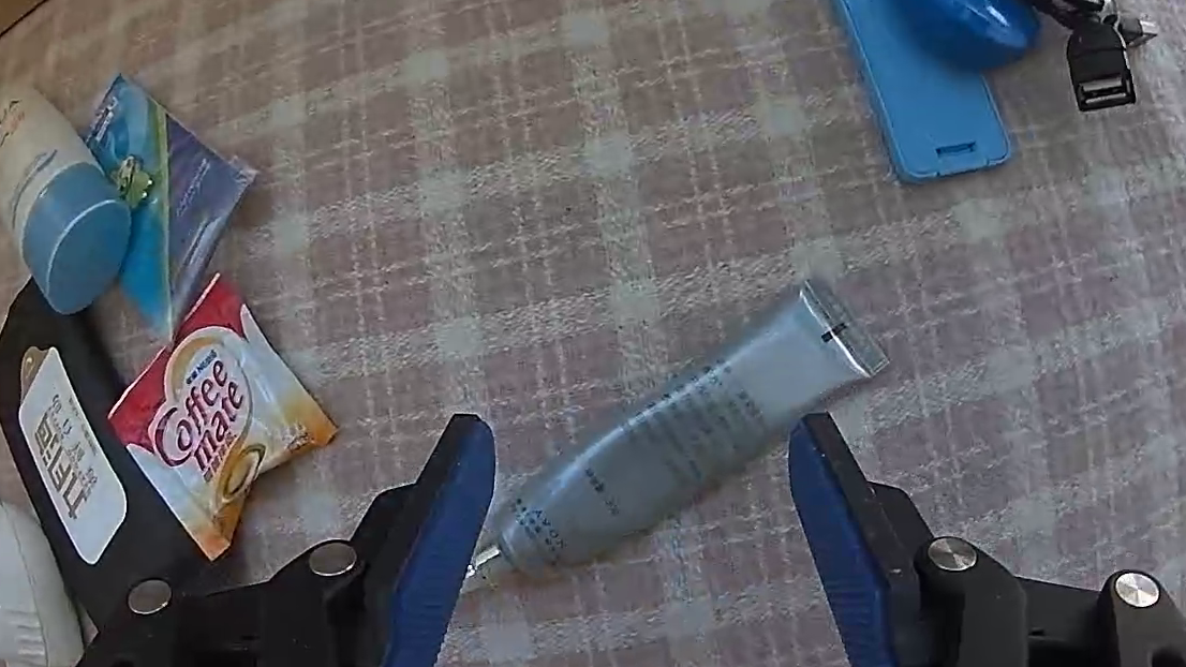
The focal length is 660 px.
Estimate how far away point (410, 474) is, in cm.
13.5
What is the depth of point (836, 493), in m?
0.090
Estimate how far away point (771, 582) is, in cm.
12.5
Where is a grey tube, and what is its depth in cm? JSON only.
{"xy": [686, 450], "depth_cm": 13.2}
